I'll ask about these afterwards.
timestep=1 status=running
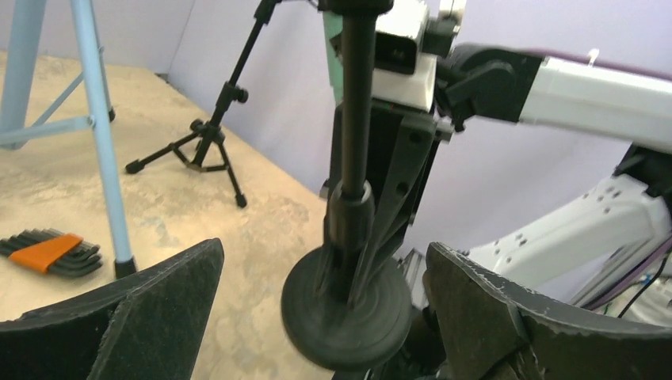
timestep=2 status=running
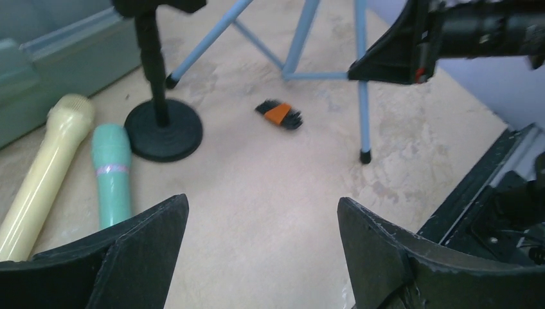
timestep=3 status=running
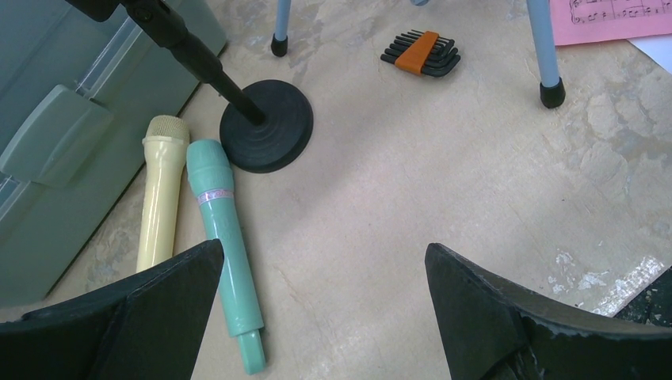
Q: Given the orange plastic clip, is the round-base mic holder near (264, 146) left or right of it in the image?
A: left
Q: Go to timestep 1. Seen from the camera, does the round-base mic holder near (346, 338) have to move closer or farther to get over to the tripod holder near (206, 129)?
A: farther
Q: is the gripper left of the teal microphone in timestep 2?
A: no
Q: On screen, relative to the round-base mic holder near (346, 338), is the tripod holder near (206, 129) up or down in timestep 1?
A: up
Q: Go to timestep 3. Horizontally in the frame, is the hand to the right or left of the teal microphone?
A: right
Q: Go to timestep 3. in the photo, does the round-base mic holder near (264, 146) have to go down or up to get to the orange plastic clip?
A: up
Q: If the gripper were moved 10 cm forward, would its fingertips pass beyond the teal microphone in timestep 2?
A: no
